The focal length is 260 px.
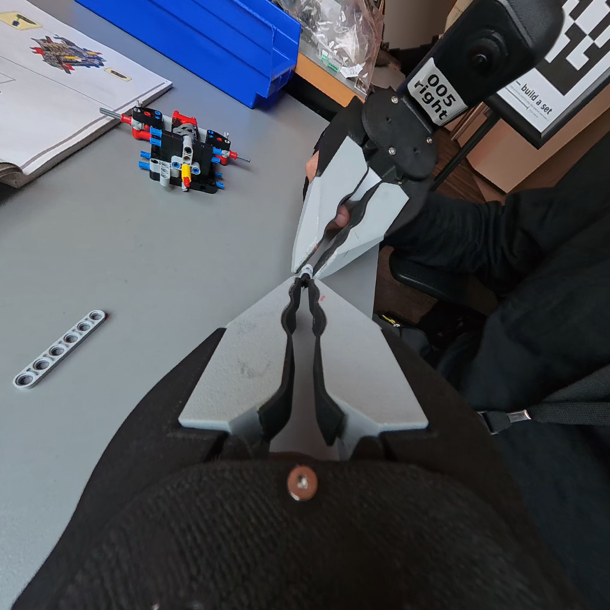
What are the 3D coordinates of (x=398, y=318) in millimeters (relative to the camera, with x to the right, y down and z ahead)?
(473, 70, 1293)

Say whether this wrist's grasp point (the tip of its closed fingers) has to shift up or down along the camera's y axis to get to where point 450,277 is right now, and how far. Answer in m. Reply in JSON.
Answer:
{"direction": "up", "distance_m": 0.031}

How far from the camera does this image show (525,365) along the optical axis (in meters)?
0.247

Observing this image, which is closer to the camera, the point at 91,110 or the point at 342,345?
the point at 342,345

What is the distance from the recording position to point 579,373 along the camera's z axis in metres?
0.221

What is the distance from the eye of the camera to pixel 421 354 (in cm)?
39.7

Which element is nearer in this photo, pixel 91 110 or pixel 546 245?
pixel 91 110

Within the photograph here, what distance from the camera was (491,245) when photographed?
1.231 ft

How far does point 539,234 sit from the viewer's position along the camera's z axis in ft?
1.074

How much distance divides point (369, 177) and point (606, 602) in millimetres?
319

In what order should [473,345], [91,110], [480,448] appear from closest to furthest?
[480,448] → [91,110] → [473,345]

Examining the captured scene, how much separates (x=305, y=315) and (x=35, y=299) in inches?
6.59

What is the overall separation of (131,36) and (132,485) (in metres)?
0.562

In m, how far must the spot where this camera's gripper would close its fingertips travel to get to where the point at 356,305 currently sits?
0.116

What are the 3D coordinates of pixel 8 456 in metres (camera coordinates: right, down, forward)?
(-0.121, 0.062, 0.105)

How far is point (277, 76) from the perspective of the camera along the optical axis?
0.412 m

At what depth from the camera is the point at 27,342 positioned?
0.417 ft

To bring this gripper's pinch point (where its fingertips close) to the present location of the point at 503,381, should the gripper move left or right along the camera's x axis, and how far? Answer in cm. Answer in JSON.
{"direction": "right", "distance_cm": 19.3}

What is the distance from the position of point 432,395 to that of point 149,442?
0.240 ft

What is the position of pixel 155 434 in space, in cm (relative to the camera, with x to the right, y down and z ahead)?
(-3.6, 3.1, 6.2)

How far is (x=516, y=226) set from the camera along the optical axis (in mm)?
351

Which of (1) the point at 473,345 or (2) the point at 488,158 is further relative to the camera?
(2) the point at 488,158

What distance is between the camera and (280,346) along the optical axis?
0.286ft

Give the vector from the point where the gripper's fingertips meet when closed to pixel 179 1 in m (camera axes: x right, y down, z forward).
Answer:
(-0.157, -0.367, 0.169)

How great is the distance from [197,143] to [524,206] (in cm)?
40.9

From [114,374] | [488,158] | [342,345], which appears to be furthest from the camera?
[488,158]

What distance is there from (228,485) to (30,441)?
121 millimetres
